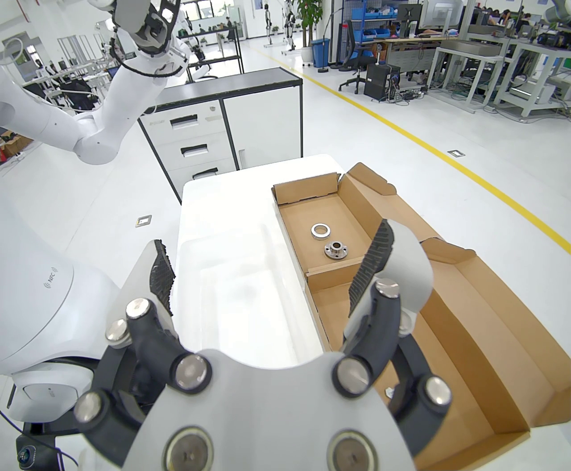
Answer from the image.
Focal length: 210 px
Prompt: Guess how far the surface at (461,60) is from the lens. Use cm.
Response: ~294.8 cm

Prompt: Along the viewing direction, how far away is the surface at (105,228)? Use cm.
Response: ~176.3 cm

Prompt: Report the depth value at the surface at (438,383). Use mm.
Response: ~62 mm

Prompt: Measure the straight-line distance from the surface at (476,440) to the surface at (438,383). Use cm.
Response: ~41.5 cm

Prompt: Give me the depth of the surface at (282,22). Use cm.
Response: ~504.8 cm

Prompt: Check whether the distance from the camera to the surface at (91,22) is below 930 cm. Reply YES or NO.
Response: YES

